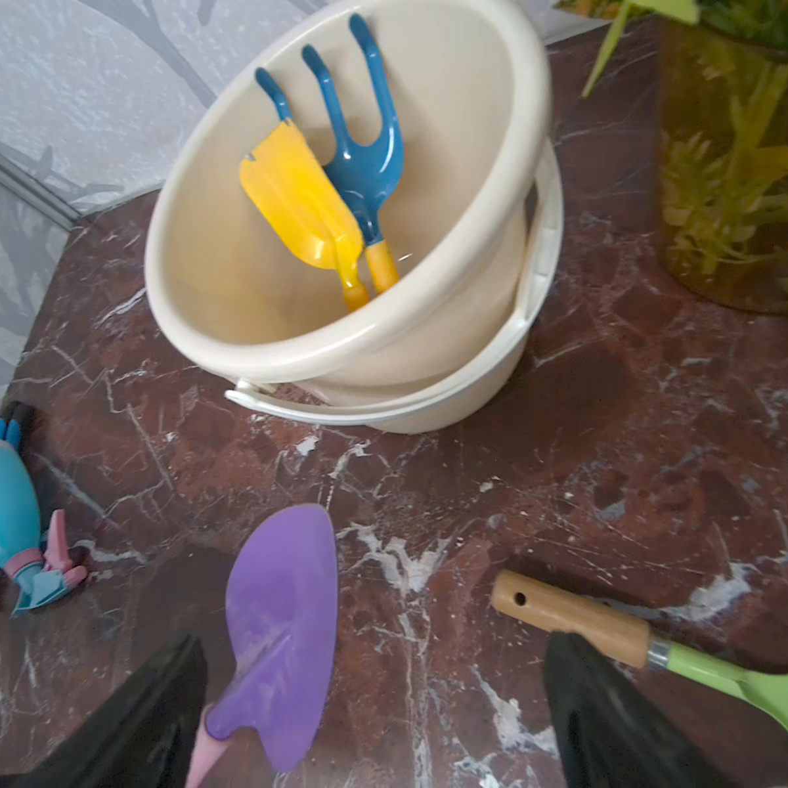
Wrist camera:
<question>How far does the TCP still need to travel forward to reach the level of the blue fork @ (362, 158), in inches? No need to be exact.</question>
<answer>10 in</answer>
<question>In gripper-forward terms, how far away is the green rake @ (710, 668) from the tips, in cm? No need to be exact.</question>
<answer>8 cm</answer>
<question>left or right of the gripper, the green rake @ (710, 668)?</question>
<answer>right</answer>
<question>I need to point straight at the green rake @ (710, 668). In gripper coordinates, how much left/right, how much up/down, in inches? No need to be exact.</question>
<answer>right: 7 in, down: 5 in</answer>
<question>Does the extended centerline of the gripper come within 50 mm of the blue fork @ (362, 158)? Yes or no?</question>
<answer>no</answer>
